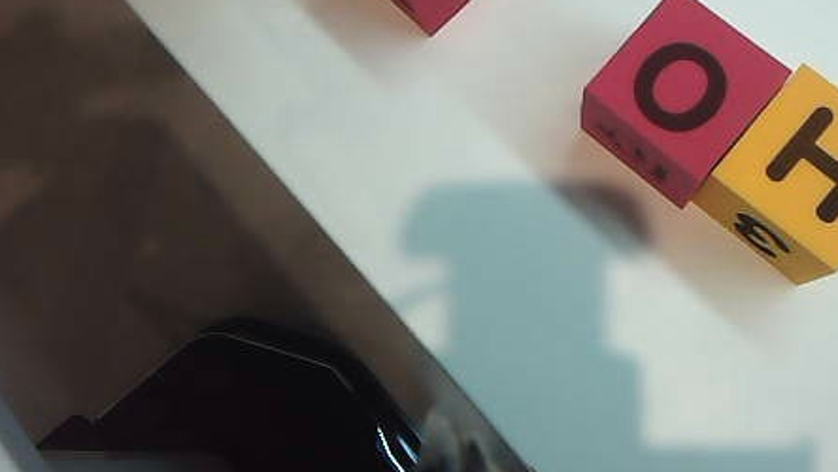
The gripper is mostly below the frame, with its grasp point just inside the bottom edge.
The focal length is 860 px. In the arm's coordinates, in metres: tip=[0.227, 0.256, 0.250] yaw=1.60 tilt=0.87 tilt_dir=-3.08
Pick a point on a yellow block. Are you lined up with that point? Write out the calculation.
Yellow block: pixel (818, 165)
Spot straight below the gripper: (534, 425)
Error right in the image ≈ 0.091 m
Error up in the image ≈ 0.082 m
Image right, in the arm's axes = (cos(yaw), sin(yaw)) = (cos(1.60), sin(1.60)) = (-0.029, 1.000)
Image up, in the arm's axes = (-sin(yaw), cos(yaw)) = (-1.000, -0.029)
Move = error right · image right + error up · image up = 0.091 · (-0.029, 1.000) + 0.082 · (-1.000, -0.029) = (-0.085, 0.089) m
Goal = tip + move = (0.227, 0.256) + (-0.085, 0.089) = (0.142, 0.345) m
Distance to move = √((-0.085)² + 0.089²) = 0.123 m
Lined up (within 0.02 m)? 0.123 ≥ 0.02, so no
